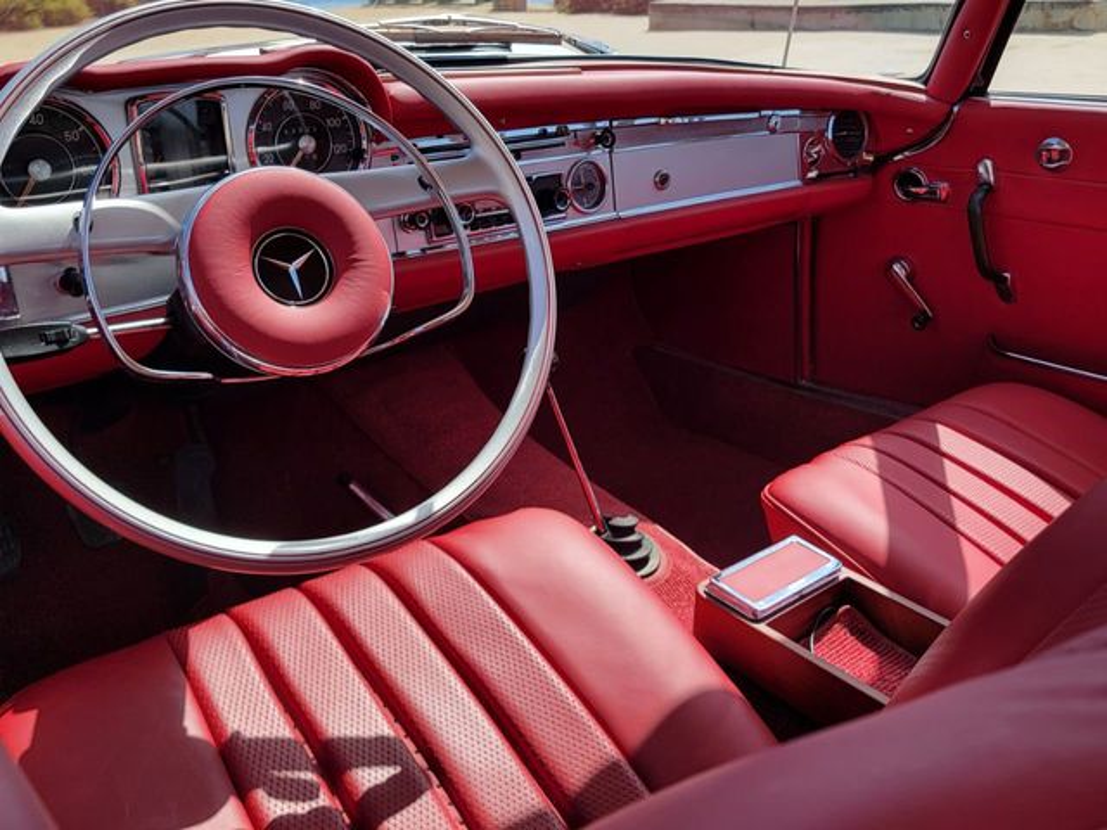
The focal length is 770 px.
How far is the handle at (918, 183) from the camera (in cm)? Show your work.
Edge pixels: (893, 184), (949, 185)
Physical size ≈ 8.7 cm
Size in the image = √((949 − 893)² + (185 − 184)²) = 56 px
Distance from the camera = focal length × physical size / size in the image = 770 × 8.7 / 56 = 119.6 cm
